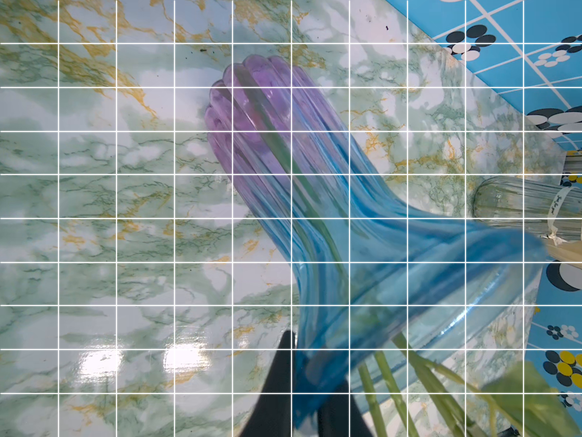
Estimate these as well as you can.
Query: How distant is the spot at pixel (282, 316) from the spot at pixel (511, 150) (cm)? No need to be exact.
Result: I'd say 56 cm.
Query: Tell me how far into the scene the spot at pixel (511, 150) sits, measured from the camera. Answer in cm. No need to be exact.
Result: Close to 49 cm.
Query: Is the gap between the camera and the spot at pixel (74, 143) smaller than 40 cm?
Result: yes
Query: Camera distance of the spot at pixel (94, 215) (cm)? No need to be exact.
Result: Its depth is about 21 cm.
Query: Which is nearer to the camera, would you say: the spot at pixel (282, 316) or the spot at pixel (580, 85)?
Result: The spot at pixel (282, 316) is closer.
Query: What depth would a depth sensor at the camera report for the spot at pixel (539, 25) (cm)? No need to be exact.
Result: Its depth is about 29 cm.
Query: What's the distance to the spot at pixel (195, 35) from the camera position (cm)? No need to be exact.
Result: 22 cm from the camera.
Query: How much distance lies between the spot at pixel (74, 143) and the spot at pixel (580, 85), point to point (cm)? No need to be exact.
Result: I'd say 69 cm.
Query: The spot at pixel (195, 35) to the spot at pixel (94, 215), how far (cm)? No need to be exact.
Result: Just about 17 cm.
